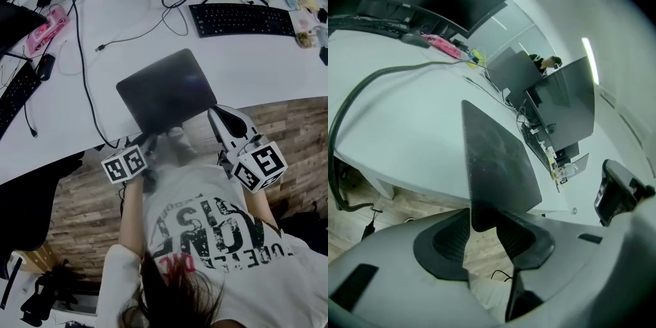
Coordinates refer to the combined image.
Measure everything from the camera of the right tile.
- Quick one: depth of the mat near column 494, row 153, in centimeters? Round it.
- 17 centimeters
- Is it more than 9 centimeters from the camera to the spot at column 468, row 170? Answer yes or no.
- yes
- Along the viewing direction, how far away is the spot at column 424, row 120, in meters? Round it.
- 0.09 meters
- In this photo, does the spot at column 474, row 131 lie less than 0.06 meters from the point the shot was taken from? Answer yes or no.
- no
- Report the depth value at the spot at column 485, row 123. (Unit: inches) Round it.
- 7 inches
